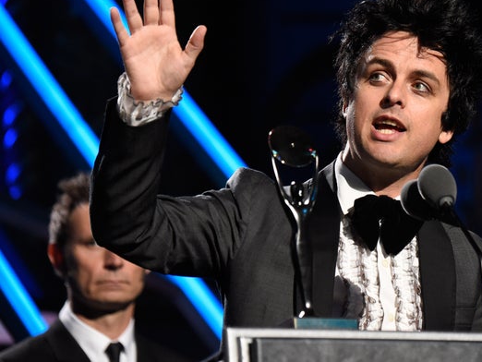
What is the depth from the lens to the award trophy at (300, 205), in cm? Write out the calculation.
Edges: (294, 126), (323, 328)
Real span across the line of sight ≈ 25.2 cm
Apparent span = √((323 - 294)² + (328 - 126)²) = 204 px
Focal length ≈ 4310 px
Depth = focal length · real span / apparent span = 4310 · 25.2 / 204 = 532.4 cm
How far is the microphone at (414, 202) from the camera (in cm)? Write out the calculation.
Edges: (407, 183), (427, 220)
Real span across the line of sight ≈ 5.3 cm
Apparent span = √((427 - 407)² + (220 - 183)²) = 42 px
Depth = focal length · real span / apparent span = 4310 · 5.3 / 42 = 543.9 cm
